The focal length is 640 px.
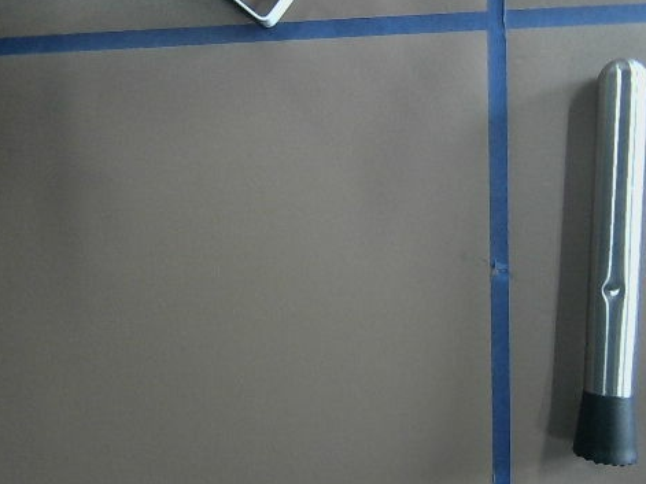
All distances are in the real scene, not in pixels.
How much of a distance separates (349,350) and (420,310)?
0.046 meters

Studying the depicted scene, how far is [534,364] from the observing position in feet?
1.147

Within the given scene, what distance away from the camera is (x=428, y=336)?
0.355 m

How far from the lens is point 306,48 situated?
356mm

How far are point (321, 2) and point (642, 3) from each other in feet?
0.561

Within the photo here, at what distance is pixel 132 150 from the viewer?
36.9 centimetres

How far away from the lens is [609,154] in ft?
1.070

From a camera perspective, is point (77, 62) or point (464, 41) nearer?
point (464, 41)

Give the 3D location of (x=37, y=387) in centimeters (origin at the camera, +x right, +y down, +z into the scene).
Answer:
(-16.9, 8.6, 38.1)

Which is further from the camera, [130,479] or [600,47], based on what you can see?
[130,479]

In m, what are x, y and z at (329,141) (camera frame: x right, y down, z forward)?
(0.004, -0.056, 0.357)

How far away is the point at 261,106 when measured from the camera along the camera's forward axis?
1.181 ft

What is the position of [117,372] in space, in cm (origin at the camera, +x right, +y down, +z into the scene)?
(-12.0, 7.6, 37.6)

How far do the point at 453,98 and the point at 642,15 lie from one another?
108mm

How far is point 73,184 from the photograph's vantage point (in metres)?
0.374

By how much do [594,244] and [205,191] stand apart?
215mm

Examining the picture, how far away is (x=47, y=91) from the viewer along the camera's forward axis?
1.223 ft

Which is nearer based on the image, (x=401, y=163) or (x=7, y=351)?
(x=401, y=163)

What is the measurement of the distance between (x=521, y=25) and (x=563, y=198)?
9.6 cm

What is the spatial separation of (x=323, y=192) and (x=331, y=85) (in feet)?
0.194

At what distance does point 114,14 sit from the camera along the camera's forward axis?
1.202 ft
